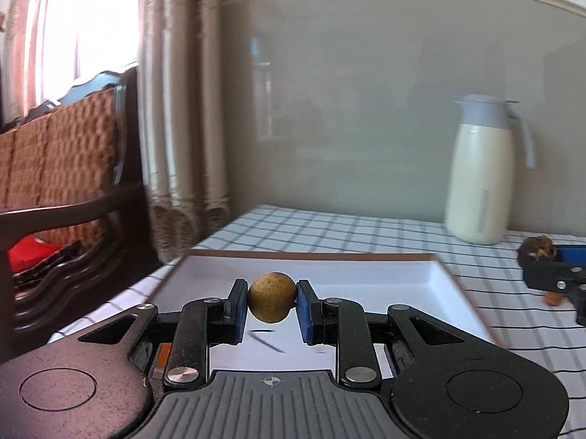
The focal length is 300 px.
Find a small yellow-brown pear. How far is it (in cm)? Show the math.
Location: (273, 292)
Edge pixels: (271, 272), (271, 323)
Span in the image = 323 - 272 = 51 px
Real span ≈ 2.5 cm
Depth = focal length * real span / span in the image = 300 * 2.5 / 51 = 14.7 cm
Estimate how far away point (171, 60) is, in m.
0.595
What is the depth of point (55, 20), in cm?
113.6
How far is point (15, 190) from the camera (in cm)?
105.7
